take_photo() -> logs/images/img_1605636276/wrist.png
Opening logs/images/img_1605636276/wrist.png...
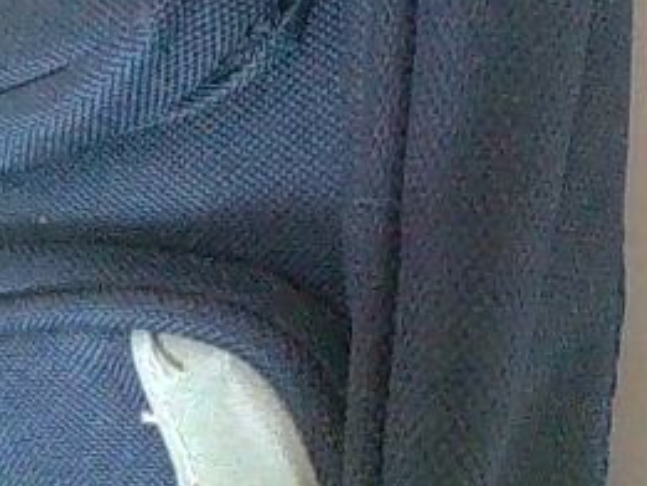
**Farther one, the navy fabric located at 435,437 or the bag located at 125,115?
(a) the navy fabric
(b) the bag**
b

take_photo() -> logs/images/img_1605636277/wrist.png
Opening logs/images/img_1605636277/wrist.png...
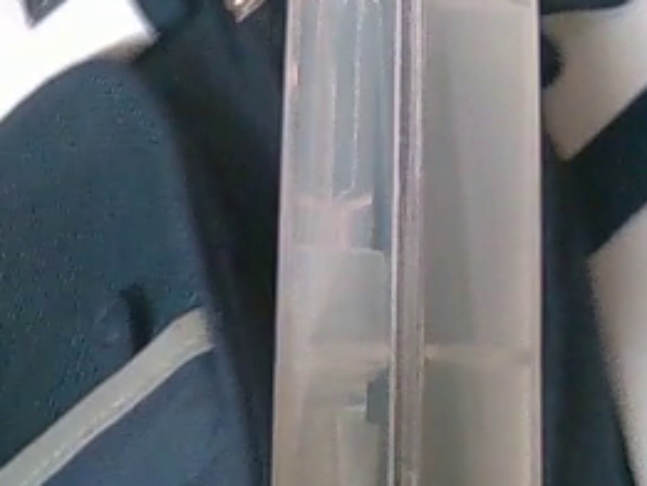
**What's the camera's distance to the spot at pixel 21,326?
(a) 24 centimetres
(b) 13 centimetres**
a

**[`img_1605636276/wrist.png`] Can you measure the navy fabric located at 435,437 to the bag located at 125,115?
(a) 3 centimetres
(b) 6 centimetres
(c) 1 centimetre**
b

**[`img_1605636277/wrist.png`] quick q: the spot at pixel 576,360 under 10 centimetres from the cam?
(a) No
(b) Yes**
a

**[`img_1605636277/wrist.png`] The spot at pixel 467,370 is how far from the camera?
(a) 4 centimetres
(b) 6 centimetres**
b

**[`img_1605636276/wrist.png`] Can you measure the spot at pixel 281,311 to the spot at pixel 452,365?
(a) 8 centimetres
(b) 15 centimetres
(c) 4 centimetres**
c

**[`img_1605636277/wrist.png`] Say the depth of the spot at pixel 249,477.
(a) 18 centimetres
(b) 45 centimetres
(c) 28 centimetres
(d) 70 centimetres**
a

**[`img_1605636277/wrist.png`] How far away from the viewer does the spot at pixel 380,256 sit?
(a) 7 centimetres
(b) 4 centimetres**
a

